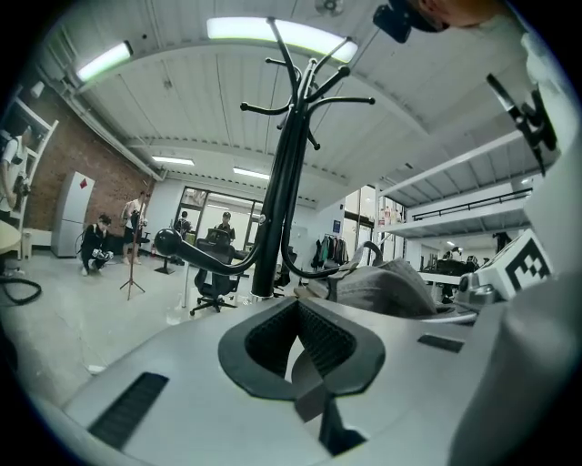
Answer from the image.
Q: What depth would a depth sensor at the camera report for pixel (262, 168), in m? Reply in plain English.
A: Pixel (262, 168) sits 3.07 m from the camera.
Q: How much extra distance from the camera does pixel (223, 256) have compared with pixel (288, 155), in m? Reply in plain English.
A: Relative to the camera, pixel (223, 256) is deeper than pixel (288, 155) by 1.30 m.
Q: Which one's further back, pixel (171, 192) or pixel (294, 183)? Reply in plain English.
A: Of pixel (171, 192) and pixel (294, 183), the one farther from the camera is pixel (171, 192).
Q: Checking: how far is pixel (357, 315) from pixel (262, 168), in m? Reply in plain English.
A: The 3D distance between pixel (357, 315) and pixel (262, 168) comes to 3.46 m.
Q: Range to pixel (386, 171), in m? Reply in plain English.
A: The range from the camera to pixel (386, 171) is 2.33 m.
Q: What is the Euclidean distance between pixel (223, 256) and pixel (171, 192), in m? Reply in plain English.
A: Straight-line distance, pixel (223, 256) to pixel (171, 192): 4.34 m.
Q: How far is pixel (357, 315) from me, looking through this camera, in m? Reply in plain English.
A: Pixel (357, 315) has a depth from the camera of 0.07 m.
